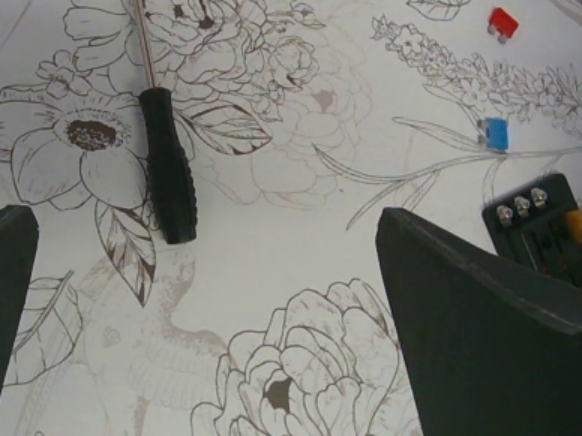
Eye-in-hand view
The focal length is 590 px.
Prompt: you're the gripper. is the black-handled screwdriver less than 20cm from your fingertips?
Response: Yes

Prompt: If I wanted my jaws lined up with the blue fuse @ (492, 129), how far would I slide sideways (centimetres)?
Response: right by 17.8

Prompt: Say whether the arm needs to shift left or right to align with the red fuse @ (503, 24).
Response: right

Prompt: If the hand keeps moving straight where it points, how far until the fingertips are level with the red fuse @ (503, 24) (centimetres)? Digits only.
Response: 22.1

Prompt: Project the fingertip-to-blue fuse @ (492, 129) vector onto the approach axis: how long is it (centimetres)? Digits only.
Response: 15.5

